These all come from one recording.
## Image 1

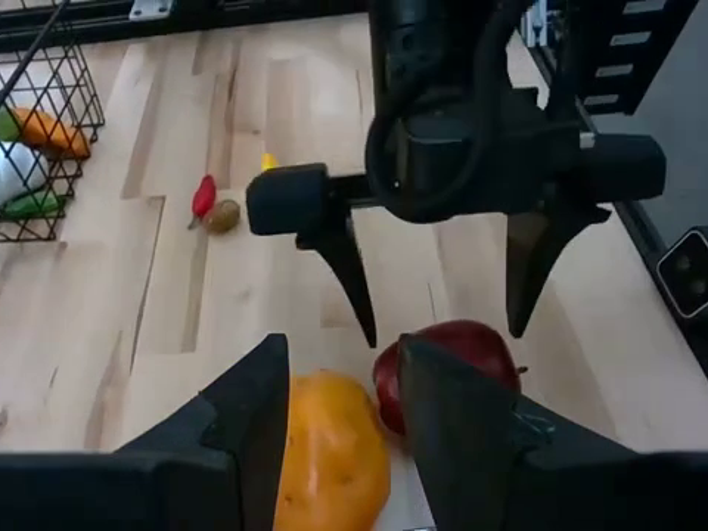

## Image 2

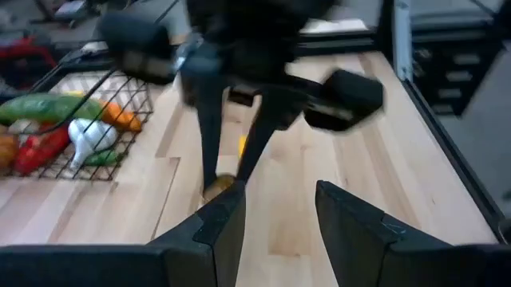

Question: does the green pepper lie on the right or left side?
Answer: Left

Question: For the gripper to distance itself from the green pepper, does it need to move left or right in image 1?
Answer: Right

